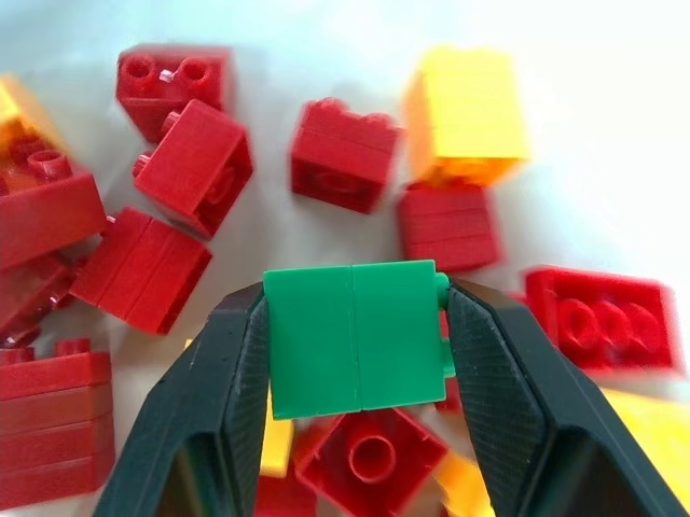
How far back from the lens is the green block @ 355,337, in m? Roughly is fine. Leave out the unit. 0.09
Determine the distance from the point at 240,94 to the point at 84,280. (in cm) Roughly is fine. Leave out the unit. 9
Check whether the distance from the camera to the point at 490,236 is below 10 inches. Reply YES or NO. YES.
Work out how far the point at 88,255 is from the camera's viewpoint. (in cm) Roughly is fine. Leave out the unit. 13
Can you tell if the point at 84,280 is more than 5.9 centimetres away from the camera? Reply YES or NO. YES.
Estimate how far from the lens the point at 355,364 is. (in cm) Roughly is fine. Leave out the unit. 9
